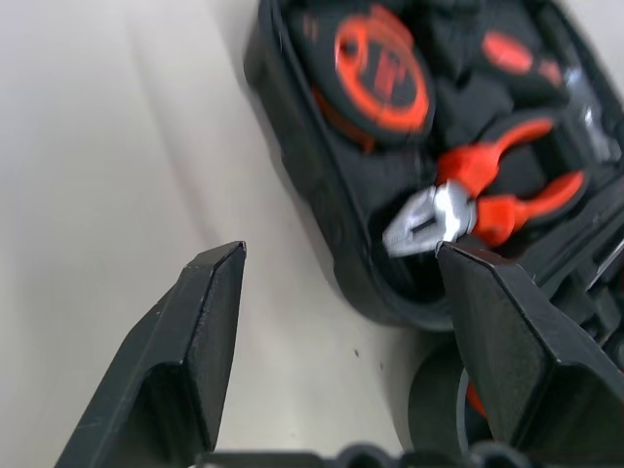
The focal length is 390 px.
- depth diff the surface at (419, 58) - the surface at (364, 404): 3.4 centimeters
- dist the surface at (279, 406) to the surface at (364, 404): 3.4 centimeters
- distance the surface at (520, 56) to the surface at (419, 58): 7.4 centimeters
- camera depth of the surface at (603, 89): 25.4 centimeters
- camera-to-surface at (592, 295) distance: 19.5 centimeters
- further back: the surface at (520, 56) or the surface at (207, 174): The surface at (520, 56)
